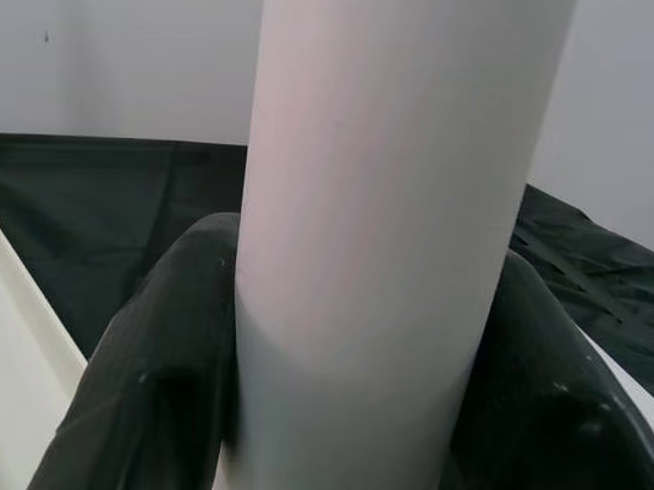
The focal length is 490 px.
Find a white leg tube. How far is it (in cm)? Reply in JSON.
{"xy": [416, 18], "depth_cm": 5.1}
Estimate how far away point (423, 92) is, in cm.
5.2
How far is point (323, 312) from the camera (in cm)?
5.5
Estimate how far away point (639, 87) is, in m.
0.774
